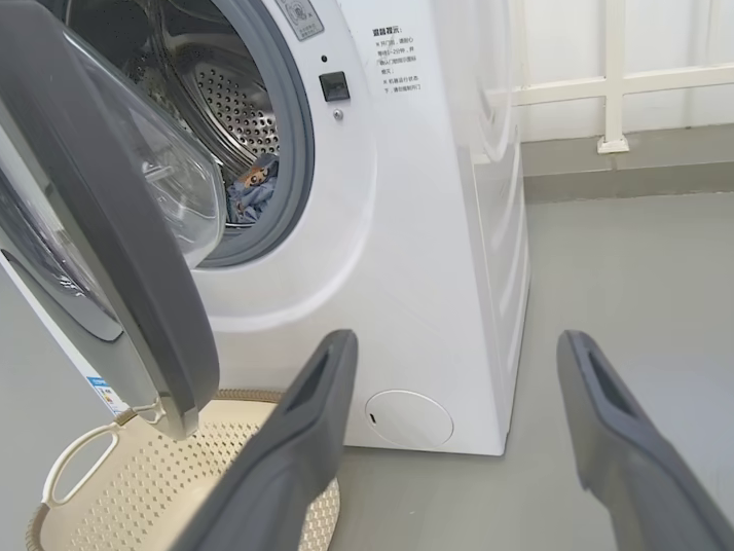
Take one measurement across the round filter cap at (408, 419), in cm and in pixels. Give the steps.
Actual span: about 10.1 cm
Endpoints: (365, 411), (453, 428)
Apparent span = sqrt((453 - 365)^2 + (428 - 411)^2) = 90 px
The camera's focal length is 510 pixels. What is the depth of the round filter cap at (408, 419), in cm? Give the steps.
Depth = focal length * actual span / apparent span = 510 * 10.1 / 90 = 57.2 cm
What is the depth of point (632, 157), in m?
1.166
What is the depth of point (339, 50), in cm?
38.2
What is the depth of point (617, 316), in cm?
80.2
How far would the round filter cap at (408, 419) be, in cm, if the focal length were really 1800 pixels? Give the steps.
Depth = focal length * actual span / apparent span = 1800 * 10.1 / 90 = 202.0 cm
